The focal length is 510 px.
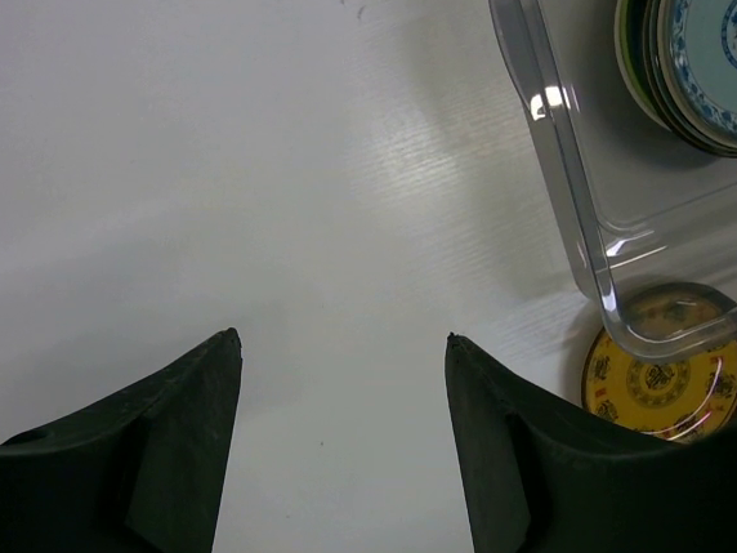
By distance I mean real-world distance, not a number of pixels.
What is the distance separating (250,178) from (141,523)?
288 mm

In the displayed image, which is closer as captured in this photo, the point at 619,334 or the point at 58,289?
the point at 619,334

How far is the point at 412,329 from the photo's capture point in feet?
1.223

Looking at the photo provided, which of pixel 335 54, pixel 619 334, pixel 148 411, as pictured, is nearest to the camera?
pixel 148 411

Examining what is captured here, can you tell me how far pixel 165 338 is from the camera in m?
0.353

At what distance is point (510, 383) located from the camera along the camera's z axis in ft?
0.337

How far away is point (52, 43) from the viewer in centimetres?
31.9

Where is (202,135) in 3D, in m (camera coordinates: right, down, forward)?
(-0.110, -0.094, 0.337)

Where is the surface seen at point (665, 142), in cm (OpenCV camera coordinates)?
(22.1, -10.0, 37.3)

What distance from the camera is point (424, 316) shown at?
0.373m

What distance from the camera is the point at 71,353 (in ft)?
1.139

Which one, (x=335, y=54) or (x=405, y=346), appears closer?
(x=335, y=54)

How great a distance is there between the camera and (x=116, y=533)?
0.072 meters

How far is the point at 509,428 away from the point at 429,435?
0.319 m

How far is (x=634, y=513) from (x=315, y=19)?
13.75 inches

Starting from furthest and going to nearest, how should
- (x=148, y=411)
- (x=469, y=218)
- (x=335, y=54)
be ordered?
(x=469, y=218) > (x=335, y=54) > (x=148, y=411)

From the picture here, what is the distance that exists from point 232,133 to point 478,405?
0.942 feet

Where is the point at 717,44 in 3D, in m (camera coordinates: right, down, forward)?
(0.220, -0.146, 0.317)

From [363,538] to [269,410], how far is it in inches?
5.12

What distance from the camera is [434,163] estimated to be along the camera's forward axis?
1.173 ft

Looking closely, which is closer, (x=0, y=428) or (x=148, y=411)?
(x=148, y=411)

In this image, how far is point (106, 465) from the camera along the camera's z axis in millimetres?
70

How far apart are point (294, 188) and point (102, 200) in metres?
0.128
